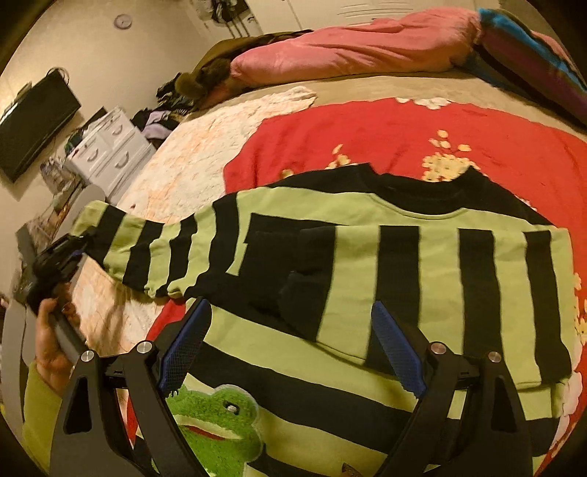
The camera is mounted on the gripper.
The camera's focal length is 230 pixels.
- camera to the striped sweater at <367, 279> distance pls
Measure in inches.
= 7.7
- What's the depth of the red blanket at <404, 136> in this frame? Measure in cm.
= 28.2
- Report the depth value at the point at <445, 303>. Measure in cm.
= 15.5
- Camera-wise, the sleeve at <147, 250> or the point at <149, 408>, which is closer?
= point at <149, 408>
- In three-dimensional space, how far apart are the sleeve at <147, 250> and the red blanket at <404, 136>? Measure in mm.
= 439
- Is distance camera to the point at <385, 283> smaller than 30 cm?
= Yes
